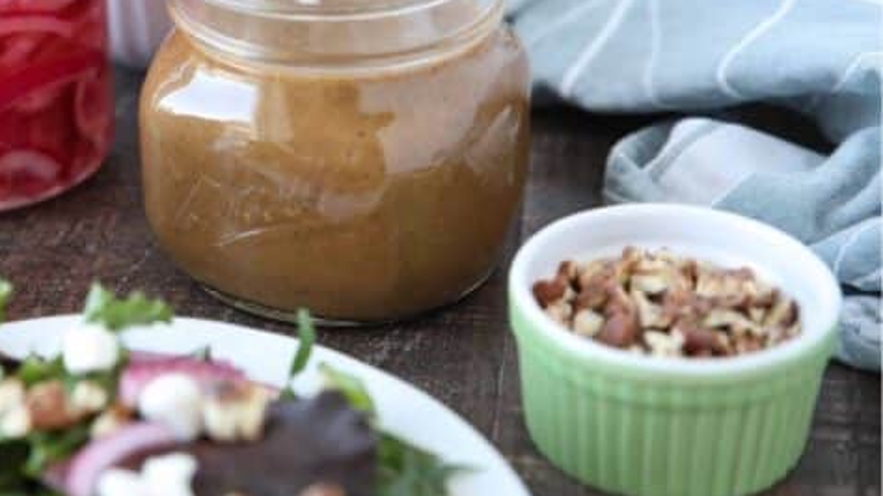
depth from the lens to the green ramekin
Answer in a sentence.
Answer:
The distance from the camera to the green ramekin is 593 millimetres.
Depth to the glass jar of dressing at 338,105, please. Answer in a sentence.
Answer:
The estimated depth of the glass jar of dressing at 338,105 from the camera is 645 millimetres.
